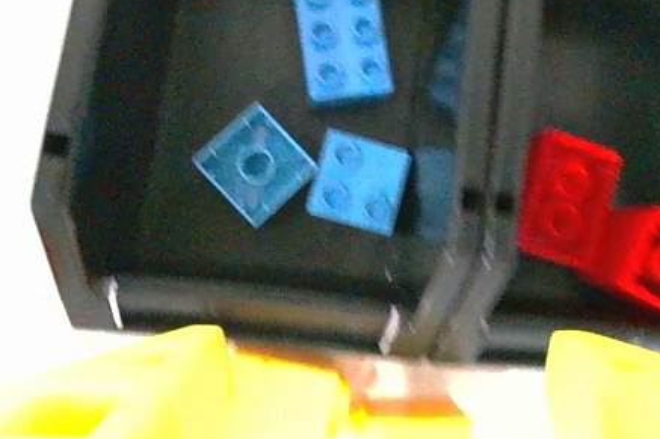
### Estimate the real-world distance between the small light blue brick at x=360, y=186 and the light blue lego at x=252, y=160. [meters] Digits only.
0.040

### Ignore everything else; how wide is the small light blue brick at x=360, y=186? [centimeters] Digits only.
3.2

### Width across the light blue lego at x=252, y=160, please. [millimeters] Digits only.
34

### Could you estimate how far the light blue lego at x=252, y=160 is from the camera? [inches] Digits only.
8.5

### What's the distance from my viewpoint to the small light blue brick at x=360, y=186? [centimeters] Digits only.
22.2

